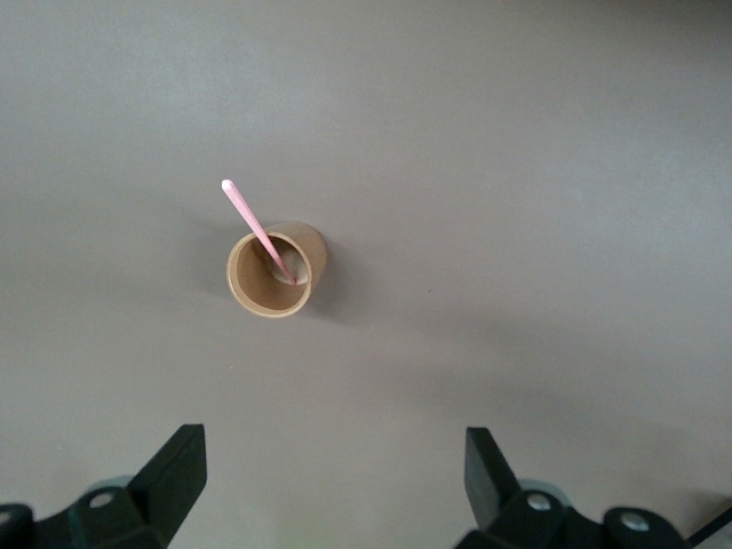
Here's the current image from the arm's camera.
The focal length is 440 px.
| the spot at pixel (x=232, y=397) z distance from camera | 22.6 inches |
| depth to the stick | 14.8 inches |
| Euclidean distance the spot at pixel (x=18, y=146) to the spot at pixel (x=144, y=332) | 10.1 inches |
